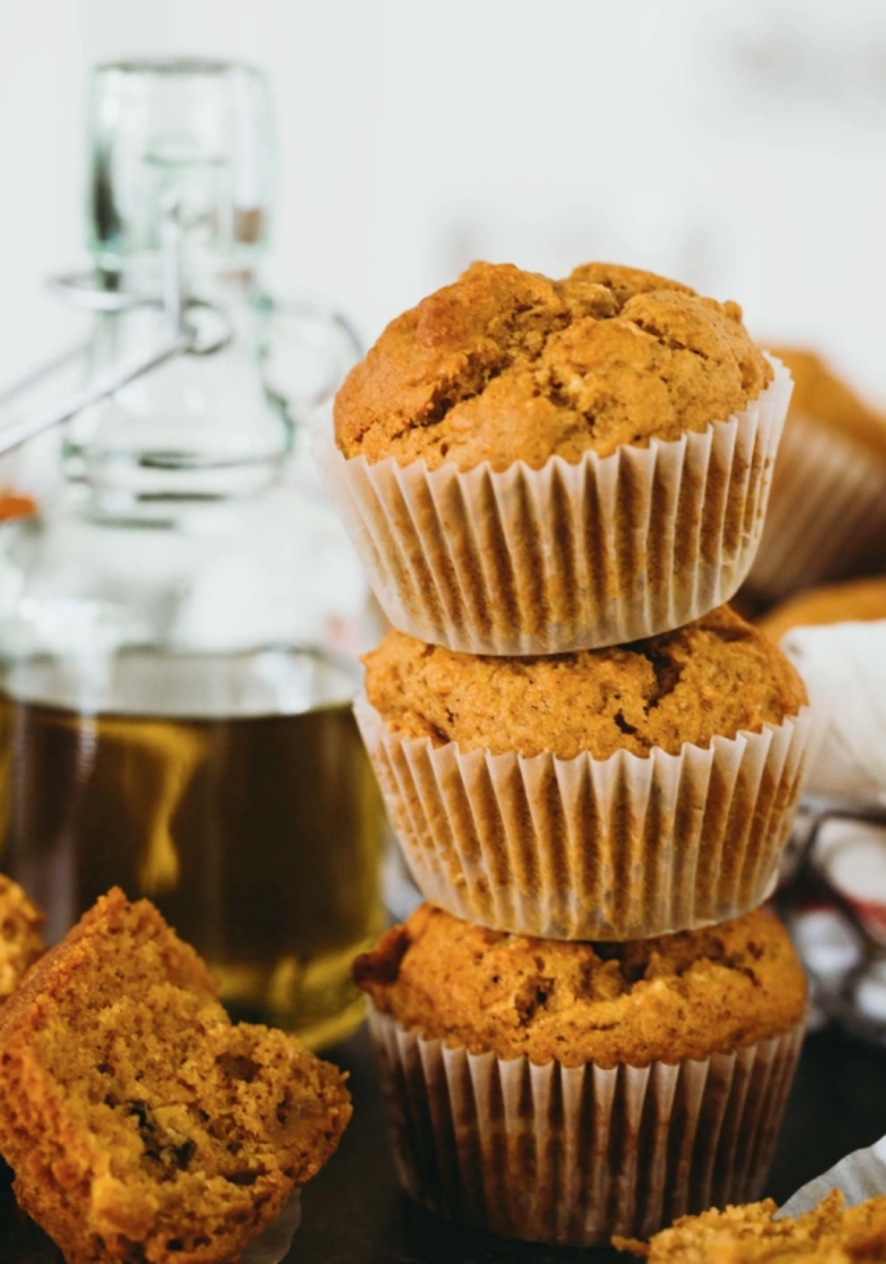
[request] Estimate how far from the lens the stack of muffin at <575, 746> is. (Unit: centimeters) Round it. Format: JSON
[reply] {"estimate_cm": 34}
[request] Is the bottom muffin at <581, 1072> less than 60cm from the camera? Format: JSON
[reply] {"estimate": true}
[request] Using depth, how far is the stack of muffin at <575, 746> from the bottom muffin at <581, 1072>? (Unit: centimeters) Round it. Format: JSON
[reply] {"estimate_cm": 5}
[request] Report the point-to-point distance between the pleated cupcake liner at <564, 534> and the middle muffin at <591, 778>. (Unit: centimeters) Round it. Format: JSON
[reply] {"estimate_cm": 4}
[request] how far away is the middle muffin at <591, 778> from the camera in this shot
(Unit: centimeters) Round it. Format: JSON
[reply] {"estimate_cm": 35}
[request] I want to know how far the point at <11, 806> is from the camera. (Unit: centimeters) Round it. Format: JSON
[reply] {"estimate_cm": 43}
